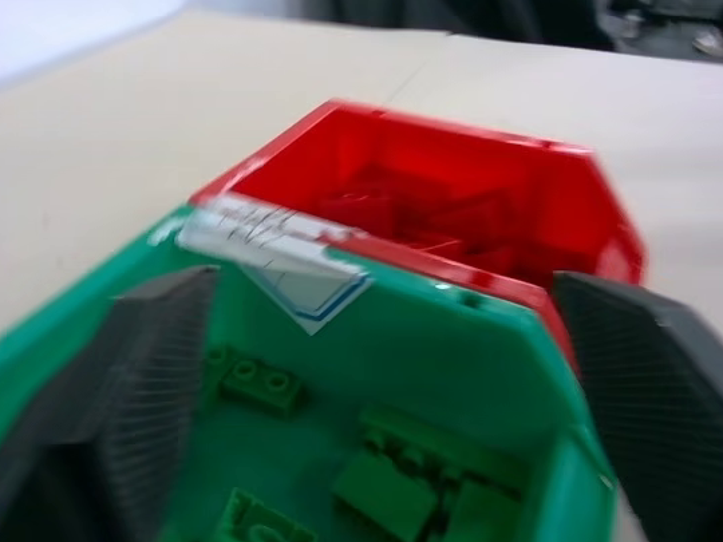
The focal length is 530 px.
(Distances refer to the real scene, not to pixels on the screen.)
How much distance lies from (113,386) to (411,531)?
0.446 feet

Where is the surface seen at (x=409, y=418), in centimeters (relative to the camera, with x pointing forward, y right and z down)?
(20.2, 1.8, 5.6)

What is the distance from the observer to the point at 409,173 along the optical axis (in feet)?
0.933

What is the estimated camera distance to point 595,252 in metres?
0.256

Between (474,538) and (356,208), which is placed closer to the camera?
(474,538)

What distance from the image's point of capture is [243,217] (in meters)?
0.200

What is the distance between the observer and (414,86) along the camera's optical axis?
524 millimetres

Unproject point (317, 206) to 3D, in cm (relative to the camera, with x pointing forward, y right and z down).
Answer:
(26.9, -2.2, -3.3)

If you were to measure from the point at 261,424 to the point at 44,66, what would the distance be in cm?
50.0

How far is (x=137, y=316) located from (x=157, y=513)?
2.7 centimetres

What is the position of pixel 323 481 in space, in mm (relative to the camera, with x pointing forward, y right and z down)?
(194, -14, 77)

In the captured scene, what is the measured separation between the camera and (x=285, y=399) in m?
0.210

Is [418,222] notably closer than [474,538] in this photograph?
No

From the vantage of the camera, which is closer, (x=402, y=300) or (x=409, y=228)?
(x=402, y=300)

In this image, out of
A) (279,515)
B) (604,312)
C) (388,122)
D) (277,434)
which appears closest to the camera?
(604,312)

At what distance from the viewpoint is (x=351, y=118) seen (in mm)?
275

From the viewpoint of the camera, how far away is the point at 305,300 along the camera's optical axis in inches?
7.63

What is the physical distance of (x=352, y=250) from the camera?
0.186 metres

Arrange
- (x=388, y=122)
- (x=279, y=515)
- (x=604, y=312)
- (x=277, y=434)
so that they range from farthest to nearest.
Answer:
(x=388, y=122), (x=277, y=434), (x=279, y=515), (x=604, y=312)

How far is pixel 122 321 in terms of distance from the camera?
0.236 feet

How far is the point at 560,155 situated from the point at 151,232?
0.604 ft

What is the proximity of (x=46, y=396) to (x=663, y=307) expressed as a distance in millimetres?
82

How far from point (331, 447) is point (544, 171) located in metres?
0.161
